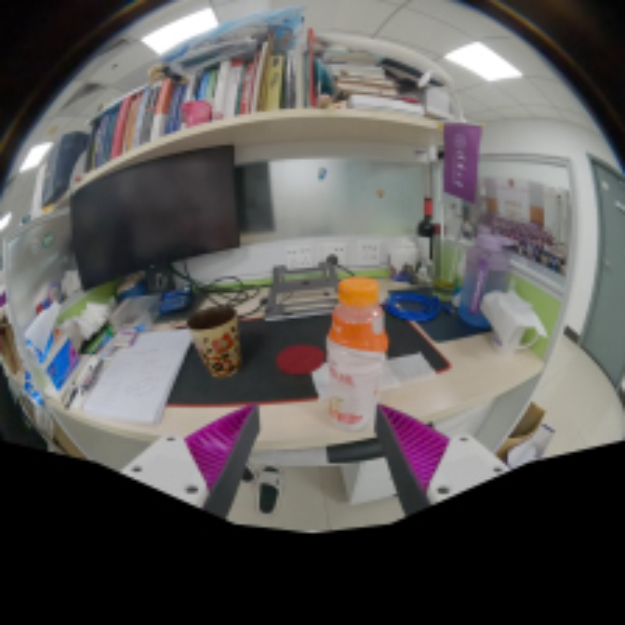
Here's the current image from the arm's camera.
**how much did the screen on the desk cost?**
can't tell from a photo

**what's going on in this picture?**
a fisheye view of a cluttered office desk with a monitor, a patterned cup and an orange-capped bottle, with a shelf of books above and two purple-padded gripper fingers in front.

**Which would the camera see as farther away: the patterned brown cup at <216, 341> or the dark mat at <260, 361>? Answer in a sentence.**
When the patterned brown cup at <216, 341> and the dark mat at <260, 361> are compared by camera distance, the farther is the dark mat.

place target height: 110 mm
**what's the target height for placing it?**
110 mm

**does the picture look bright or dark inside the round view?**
bright, with ceiling lights on

